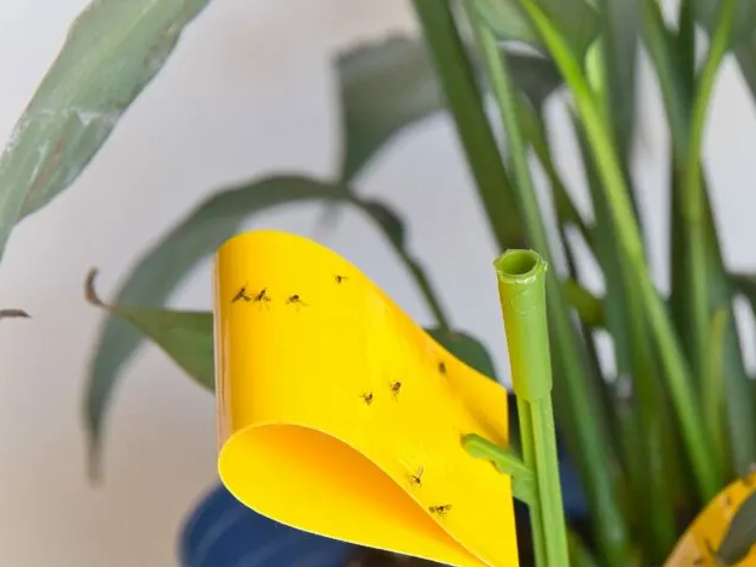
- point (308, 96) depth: 55.1 cm
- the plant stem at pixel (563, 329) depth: 39.2 cm
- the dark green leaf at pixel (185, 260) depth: 42.1 cm
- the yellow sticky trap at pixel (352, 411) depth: 30.7 cm
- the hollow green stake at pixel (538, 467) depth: 33.7 cm
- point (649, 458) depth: 43.1 cm
